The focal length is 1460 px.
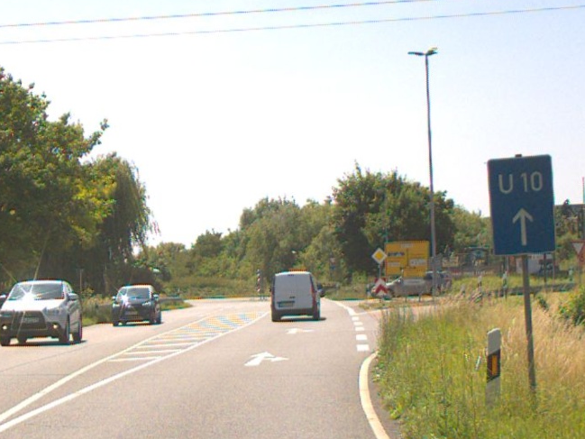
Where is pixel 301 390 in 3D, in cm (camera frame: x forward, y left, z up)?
(1927, -11, -215)

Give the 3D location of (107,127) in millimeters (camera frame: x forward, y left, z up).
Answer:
(71307, 9090, 4318)

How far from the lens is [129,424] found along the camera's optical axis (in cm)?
1484

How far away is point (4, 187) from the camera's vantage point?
66.4 metres

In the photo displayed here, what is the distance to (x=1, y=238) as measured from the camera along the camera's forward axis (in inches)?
2816

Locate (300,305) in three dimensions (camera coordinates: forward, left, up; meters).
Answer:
(54.15, -0.28, -3.02)

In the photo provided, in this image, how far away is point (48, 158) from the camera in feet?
232

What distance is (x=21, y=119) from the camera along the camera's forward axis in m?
69.6

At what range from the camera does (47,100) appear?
72.6m

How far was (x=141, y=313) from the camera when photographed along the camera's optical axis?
194ft

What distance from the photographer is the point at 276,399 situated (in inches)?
702

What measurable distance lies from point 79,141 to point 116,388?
5193 centimetres

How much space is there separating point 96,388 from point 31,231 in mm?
47040

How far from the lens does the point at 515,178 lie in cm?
1450
